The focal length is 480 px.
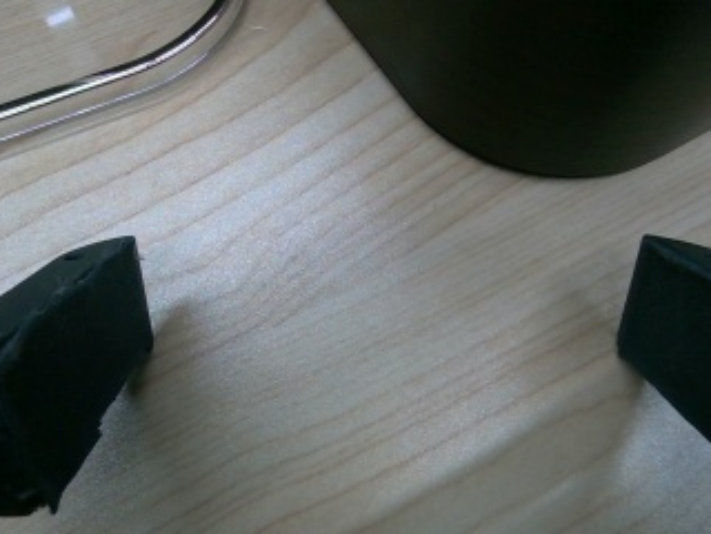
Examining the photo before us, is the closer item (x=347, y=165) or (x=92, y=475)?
(x=92, y=475)

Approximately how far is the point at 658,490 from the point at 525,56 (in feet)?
0.281

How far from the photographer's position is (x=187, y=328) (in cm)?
10.2

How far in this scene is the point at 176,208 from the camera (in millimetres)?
113

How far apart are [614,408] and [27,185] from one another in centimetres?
14.0

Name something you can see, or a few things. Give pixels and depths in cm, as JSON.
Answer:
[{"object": "pale grained table", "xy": [347, 334], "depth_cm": 10.3}]

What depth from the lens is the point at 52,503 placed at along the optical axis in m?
0.060

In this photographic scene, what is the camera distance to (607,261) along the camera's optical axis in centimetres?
11.0

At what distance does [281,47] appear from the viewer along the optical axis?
0.131 meters

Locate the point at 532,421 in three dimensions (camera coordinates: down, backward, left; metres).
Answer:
(0.031, -0.097, -0.035)

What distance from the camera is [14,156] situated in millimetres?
116

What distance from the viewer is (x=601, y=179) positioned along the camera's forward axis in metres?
0.118

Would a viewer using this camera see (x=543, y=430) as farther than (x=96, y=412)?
Yes

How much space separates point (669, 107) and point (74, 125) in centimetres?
13.5

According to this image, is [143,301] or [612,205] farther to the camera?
[612,205]

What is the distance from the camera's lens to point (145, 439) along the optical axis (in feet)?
0.310

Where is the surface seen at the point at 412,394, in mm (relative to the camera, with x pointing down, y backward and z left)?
(26, -98, -11)

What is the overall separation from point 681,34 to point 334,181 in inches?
2.80
